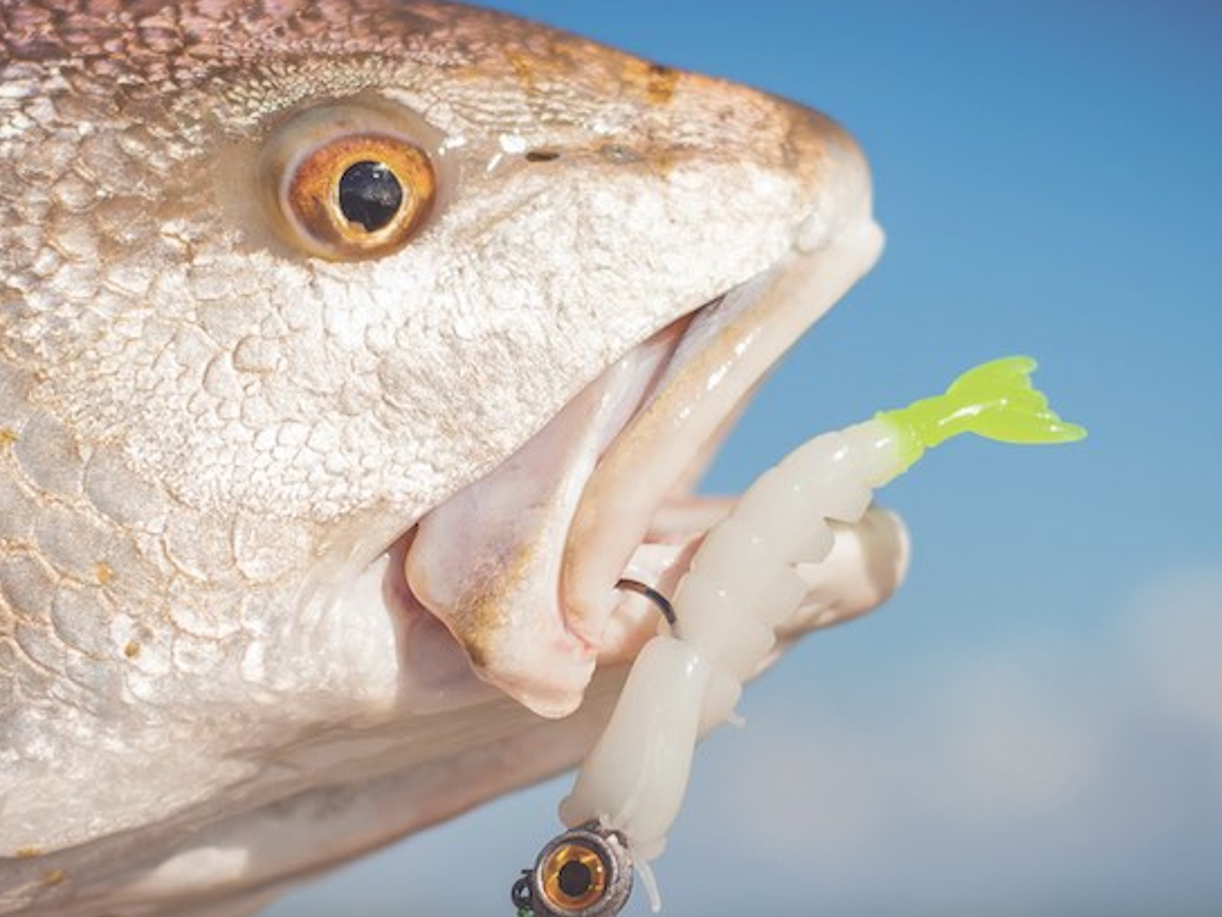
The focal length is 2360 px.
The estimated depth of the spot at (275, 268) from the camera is 26.6 cm.
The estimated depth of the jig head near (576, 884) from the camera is 27.6 cm.
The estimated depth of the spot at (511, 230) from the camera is 26.9 cm.
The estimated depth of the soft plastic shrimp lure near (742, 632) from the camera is 27.4 cm.
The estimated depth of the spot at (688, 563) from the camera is 28.1 cm.
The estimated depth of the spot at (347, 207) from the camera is 26.7 cm.
